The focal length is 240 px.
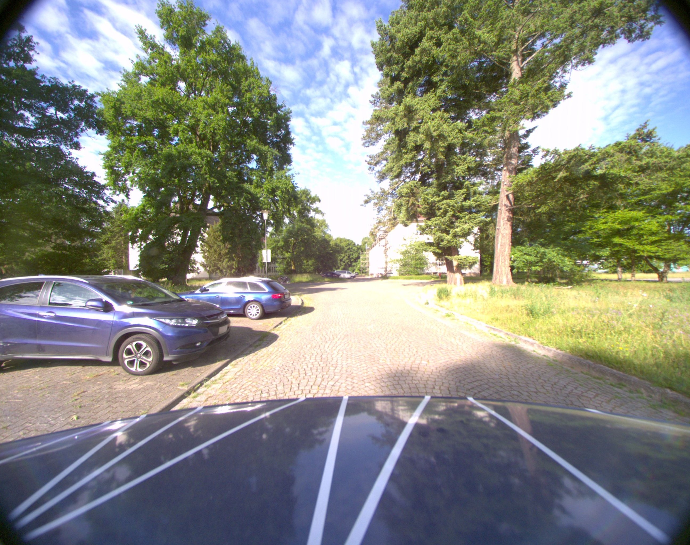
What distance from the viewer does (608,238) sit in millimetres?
19599

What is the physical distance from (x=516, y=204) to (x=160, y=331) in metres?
18.6

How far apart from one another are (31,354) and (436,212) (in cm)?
1660

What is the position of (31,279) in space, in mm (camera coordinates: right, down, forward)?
(-24661, 309, 19002)

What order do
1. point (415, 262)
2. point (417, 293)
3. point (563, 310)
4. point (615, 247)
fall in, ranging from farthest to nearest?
point (415, 262) → point (615, 247) → point (417, 293) → point (563, 310)

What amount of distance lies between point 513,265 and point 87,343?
18143 millimetres

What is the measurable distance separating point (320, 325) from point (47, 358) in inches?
219

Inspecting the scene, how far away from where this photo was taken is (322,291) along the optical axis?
2115 centimetres

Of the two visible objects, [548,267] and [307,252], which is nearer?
[548,267]

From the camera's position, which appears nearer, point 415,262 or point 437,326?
point 437,326

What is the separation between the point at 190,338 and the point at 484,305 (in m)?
9.31

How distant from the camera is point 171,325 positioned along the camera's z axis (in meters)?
3.97

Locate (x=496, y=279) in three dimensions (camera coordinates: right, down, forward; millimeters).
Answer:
(9620, 286, 15561)

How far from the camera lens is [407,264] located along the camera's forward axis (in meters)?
45.2

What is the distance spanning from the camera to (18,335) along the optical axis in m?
3.67

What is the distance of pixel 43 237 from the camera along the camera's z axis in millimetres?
17693

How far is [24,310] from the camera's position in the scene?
164 inches

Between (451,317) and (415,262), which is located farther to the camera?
(415,262)

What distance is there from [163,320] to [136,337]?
43 cm

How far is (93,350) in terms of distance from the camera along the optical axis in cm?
369

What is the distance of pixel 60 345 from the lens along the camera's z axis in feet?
12.0

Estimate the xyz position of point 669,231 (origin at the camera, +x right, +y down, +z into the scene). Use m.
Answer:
(26.80, -3.64, 20.07)

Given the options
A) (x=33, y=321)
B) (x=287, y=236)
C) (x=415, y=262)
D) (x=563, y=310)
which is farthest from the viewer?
(x=287, y=236)
